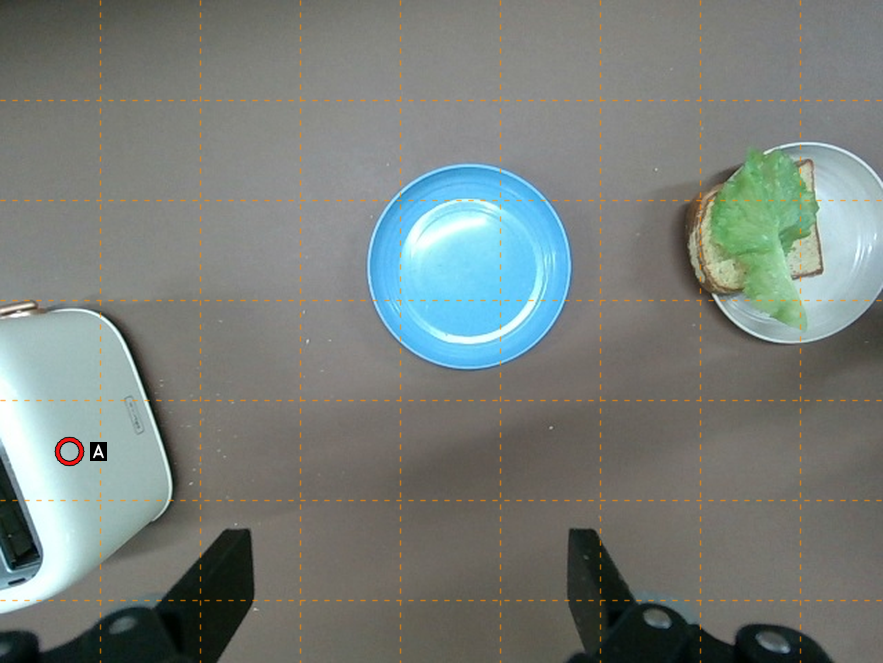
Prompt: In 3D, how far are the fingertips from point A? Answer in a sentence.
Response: Measured at the fingertips, my distance to point A is 38.4 cm.

